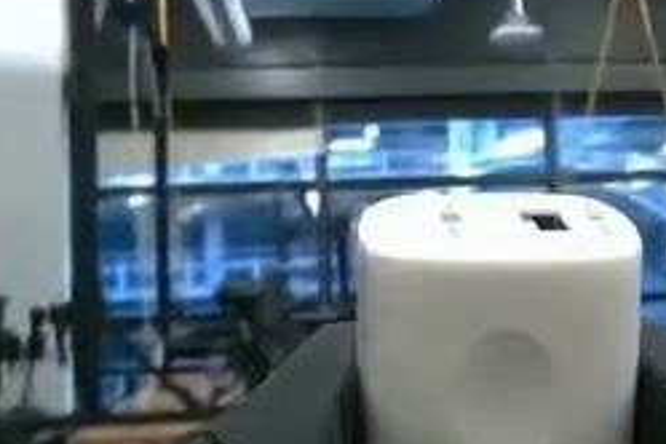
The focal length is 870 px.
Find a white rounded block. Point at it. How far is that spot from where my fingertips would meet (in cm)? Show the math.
Where the fingertips would meet: pixel (502, 366), depth ≈ 10.9 cm
White rounded block: pixel (496, 271), depth ≈ 8.4 cm
Forward = object depth − fingertip depth = 8.4 − 10.9 = -2.5 cm
Right of the fingertips ≈ -0.3 cm
Down from the fingertips ≈ -1.3 cm
Straight-line distance = √(forward² + right² + down²) = √((-2.5)² + (-0.3)² + (-1.3)²) = 2.8 cm
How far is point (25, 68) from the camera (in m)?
3.778
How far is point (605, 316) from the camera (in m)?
0.084
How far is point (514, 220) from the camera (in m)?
0.091
